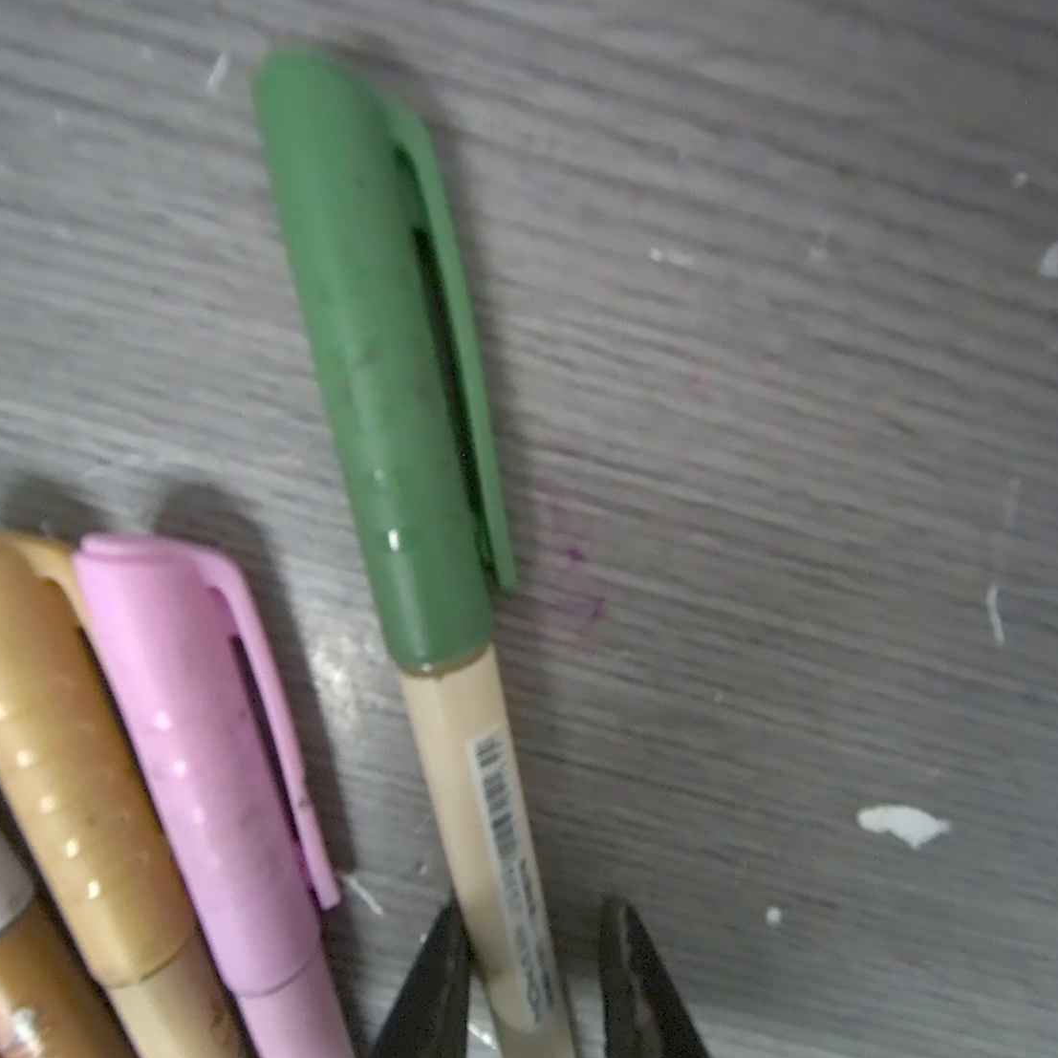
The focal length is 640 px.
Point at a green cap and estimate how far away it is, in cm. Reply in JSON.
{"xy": [356, 178], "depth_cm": 6.3}
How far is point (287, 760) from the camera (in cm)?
8.5
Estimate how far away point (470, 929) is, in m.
0.085
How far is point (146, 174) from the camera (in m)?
0.072
